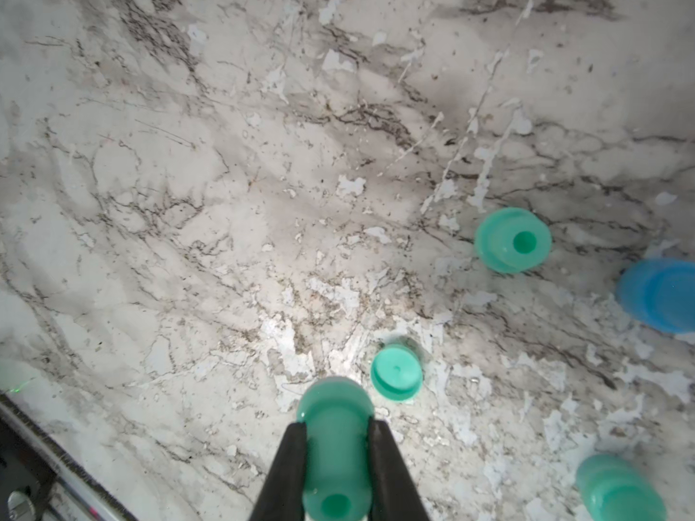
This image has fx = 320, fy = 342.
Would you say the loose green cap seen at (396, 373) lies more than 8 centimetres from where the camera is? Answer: Yep
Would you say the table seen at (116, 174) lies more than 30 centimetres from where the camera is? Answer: Nope
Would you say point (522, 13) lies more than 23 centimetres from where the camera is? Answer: Nope
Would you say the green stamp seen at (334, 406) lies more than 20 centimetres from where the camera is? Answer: Nope
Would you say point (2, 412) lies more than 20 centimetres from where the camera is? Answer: Yep
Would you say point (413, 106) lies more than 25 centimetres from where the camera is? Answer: Nope
